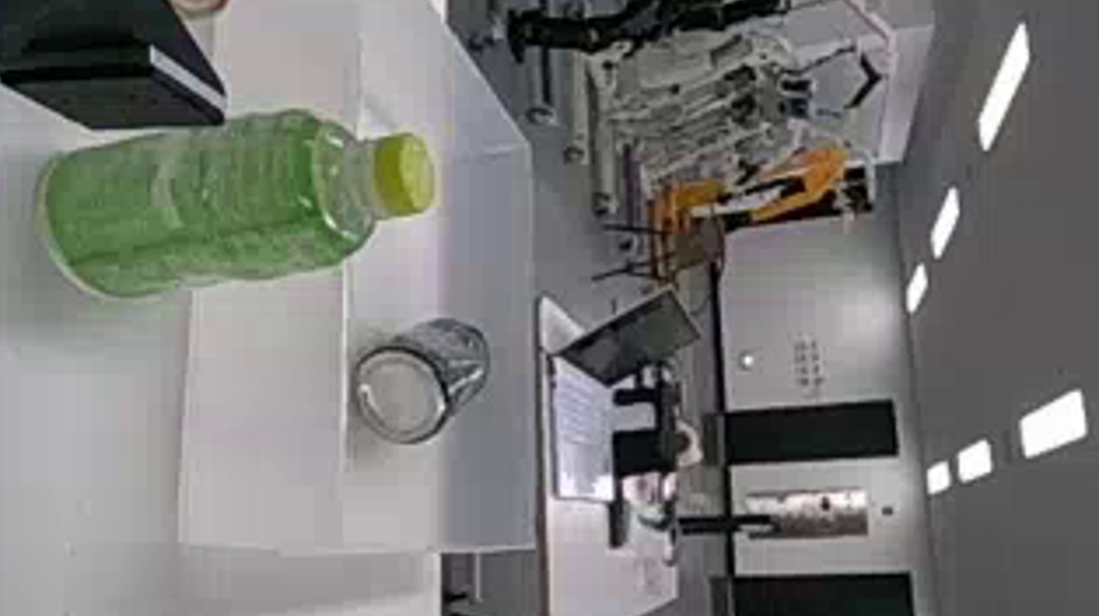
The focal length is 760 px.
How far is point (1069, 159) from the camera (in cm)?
423.3
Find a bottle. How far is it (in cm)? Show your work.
Position in the image: (250, 201)
Edge pixels: (44, 235), (430, 167)
Apparent size = √((430 - 44)² + (235 - 167)²) = 392 px
Physical size ≈ 15.1 cm
Depth = focal length × physical size / apparent size = 760 × 15.1 / 392 = 29.3 cm
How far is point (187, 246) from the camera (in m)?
0.28
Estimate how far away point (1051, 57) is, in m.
4.37
